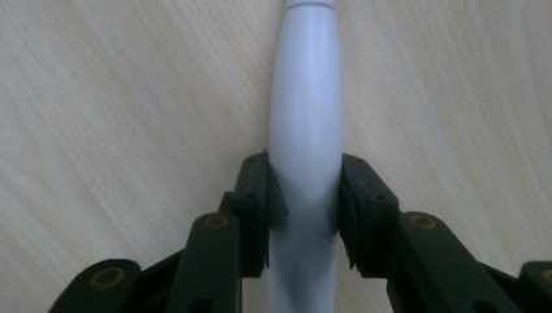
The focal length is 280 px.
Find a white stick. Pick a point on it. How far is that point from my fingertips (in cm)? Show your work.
Where the fingertips would meet: pixel (297, 172), depth ≈ 11.2 cm
White stick: pixel (305, 150), depth ≈ 8.2 cm
Ahead = object depth − fingertip depth = 8.2 − 11.2 = -3.0 cm
Right of the fingertips ≈ 0.0 cm
Down from the fingertips ≈ -0.8 cm
Distance = √(ahead² + right² + down²) = √((-3.0)² + 0.0² + (-0.8)²) = 3.1 cm
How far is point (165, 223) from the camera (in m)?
0.11
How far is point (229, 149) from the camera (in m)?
0.11
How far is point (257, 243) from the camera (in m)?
0.07
